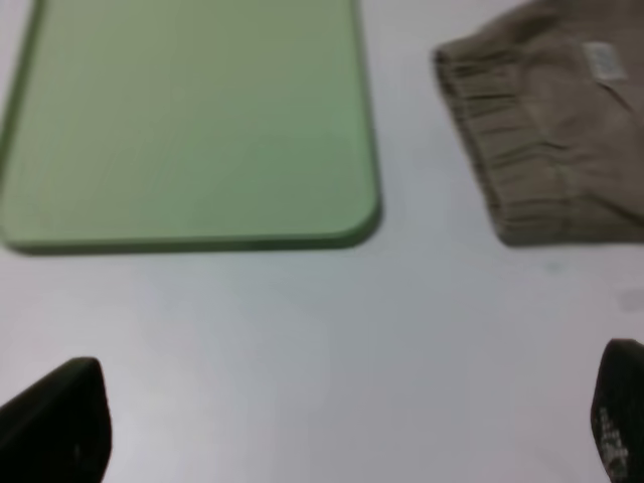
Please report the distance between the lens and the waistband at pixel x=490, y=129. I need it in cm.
42.4 cm

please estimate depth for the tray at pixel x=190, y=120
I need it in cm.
44.6 cm

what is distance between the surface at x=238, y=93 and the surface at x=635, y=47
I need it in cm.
30.0 cm

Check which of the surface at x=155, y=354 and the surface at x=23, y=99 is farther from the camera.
the surface at x=23, y=99

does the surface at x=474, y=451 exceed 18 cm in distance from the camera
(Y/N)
Y

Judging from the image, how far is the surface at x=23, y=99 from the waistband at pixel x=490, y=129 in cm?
34.1 cm

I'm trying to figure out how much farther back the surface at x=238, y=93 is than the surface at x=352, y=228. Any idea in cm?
6.3 cm

